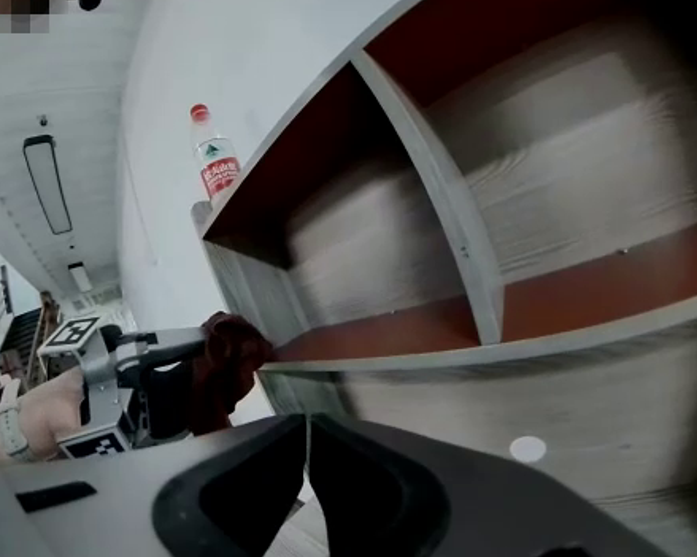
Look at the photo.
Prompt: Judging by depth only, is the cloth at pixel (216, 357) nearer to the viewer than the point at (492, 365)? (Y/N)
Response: Y

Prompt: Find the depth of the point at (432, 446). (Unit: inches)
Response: I'd estimate 2.8 in.

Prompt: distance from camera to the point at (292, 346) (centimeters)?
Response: About 33.3 cm from the camera.

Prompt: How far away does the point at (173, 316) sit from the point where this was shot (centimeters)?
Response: The depth is 101.6 cm.

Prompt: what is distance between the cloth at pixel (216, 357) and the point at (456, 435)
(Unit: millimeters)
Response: Somewhere around 344 mm.

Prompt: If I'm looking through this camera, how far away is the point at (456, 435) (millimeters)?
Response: Depth: 303 mm.

